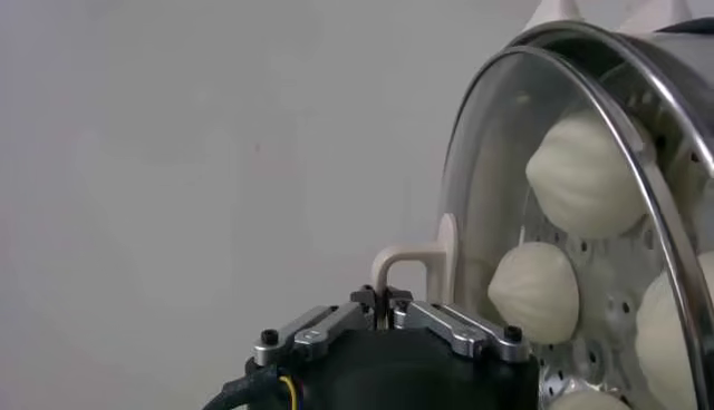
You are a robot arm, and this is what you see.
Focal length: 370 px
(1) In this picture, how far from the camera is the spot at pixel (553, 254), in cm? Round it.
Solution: 27 cm
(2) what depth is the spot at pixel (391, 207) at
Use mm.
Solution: 531 mm
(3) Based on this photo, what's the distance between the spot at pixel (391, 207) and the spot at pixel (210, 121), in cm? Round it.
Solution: 29 cm
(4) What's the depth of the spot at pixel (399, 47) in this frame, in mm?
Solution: 528 mm
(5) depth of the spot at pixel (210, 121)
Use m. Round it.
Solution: 0.53 m
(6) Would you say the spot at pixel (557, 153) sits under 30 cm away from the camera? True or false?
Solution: True
